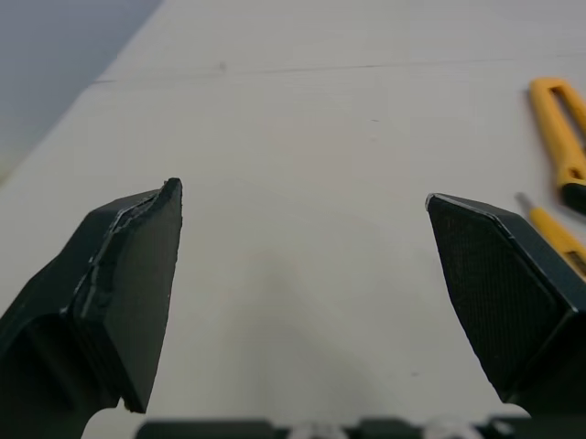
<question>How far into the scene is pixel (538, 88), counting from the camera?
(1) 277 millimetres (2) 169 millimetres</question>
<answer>(1) 277 millimetres</answer>
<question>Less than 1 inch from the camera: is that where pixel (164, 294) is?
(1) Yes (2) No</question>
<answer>(2) No</answer>
